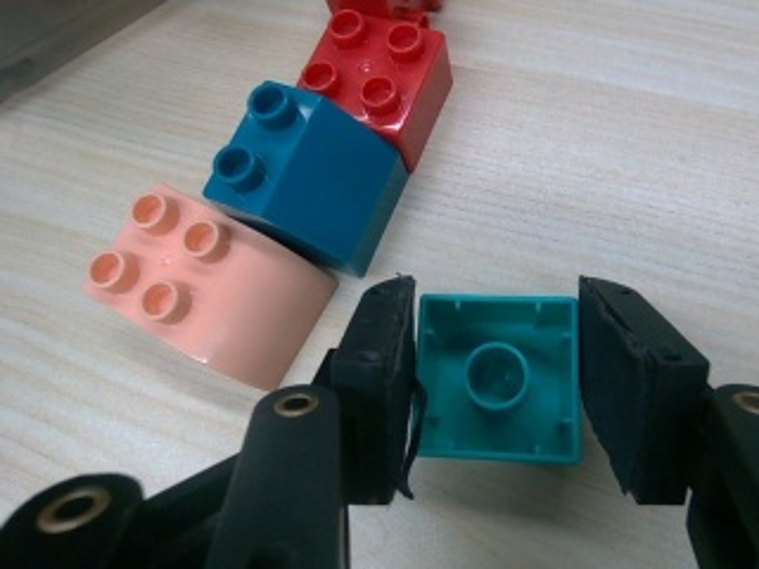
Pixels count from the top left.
Operator: In the camera's view, should the gripper head right or left to get from the pink brick at (205, 285) to the teal brick at (496, 380)?
Robot: right
Operator: If the pink brick at (205, 285) were pushed straight toward the teal brick at (496, 380), which way would it move from the camera's view, left or right?
Robot: right
Operator: If a printer prints this photo starting from its bottom edge, which of the pink brick at (205, 285) or the teal brick at (496, 380) gets printed first?
Robot: the teal brick
